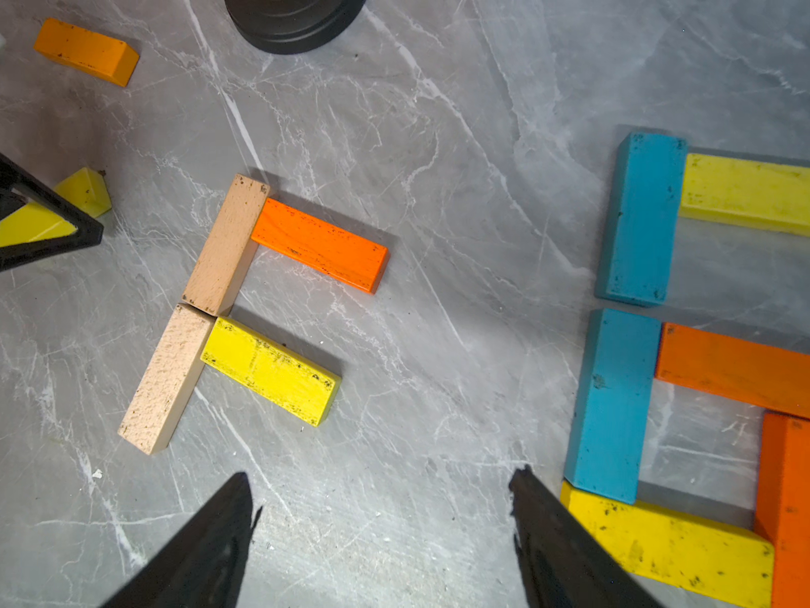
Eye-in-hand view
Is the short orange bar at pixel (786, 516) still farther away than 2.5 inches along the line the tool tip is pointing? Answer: No
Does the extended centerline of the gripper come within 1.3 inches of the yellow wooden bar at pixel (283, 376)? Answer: No
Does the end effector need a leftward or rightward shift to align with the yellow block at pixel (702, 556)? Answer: Right
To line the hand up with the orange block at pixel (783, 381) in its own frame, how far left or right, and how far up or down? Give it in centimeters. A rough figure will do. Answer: Right 20 centimeters, then down 2 centimeters
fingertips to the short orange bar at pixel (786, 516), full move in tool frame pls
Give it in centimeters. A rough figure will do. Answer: Right 19 centimeters, then down 7 centimeters, then forward 4 centimeters
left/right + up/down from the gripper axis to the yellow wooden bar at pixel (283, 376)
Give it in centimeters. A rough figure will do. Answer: Left 6 centimeters, then down 5 centimeters
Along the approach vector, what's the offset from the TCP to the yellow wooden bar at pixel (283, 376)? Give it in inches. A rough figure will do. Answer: 4 inches
